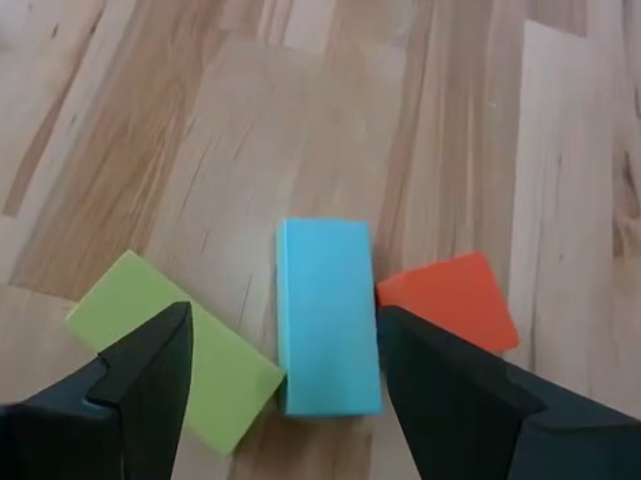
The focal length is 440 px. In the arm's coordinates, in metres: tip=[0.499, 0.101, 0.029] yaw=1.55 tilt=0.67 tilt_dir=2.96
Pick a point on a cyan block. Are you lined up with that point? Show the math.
Cyan block: pixel (327, 315)
Spot straight below the gripper: (281, 339)
Error right in the image ≈ 0.015 m
Error up in the image ≈ 0.007 m
Image right, in the arm's axes = (cos(yaw), sin(yaw)) = (cos(1.55), sin(1.55)) = (0.021, 1.000)
Image up, in the arm's axes = (-sin(yaw), cos(yaw)) = (-1.000, 0.021)
Move = error right × image right + error up × image up = 0.015 × (0.021, 1.000) + 0.007 × (-1.000, 0.021) = (-0.007, 0.015) m
Target = tip + move = (0.499, 0.101) + (-0.007, 0.015) = (0.492, 0.116) m
Distance to move = √((-0.007)² + 0.015²) = 0.017 m
Lined up (within 0.02 m)? 0.017 < 0.02, so yes
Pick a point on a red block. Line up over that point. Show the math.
Red block: pixel (450, 301)
Spot straight below the gripper: (281, 339)
Error right in the image ≈ 0.048 m
Error up in the image ≈ 0.009 m
Image right, in the arm's axes = (cos(yaw), sin(yaw)) = (cos(1.55), sin(1.55)) = (0.021, 1.000)
Image up, in the arm's axes = (-sin(yaw), cos(yaw)) = (-1.000, 0.021)
Move = error right × image right + error up × image up = 0.048 × (0.021, 1.000) + 0.009 × (-1.000, 0.021) = (-0.008, 0.048) m
Target = tip + move = (0.499, 0.101) + (-0.008, 0.048) = (0.491, 0.149) m
Distance to move = √((-0.008)² + 0.048²) = 0.049 m
Lined up to begin with (within 0.02 m)? 0.049 ≥ 0.02, so no
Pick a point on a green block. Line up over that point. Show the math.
Green block: pixel (223, 378)
Spot straight below the gripper: (281, 339)
Error right in the image ≈ -0.017 m
Error up in the image ≈ -0.011 m
Image right, in the arm's axes = (cos(yaw), sin(yaw)) = (cos(1.55), sin(1.55)) = (0.021, 1.000)
Image up, in the arm's axes = (-sin(yaw), cos(yaw)) = (-1.000, 0.021)
Move = error right × image right + error up × image up = -0.017 × (0.021, 1.000) + (-0.011) × (-1.000, 0.021) = (0.011, -0.017) m
Target = tip + move = (0.499, 0.101) + (0.011, -0.017) = (0.510, 0.084) m
Distance to move = √(0.011² + (-0.017)²) = 0.02025 m
Lined up to begin with (within 0.02 m)? 0.02025 ≥ 0.02, so no
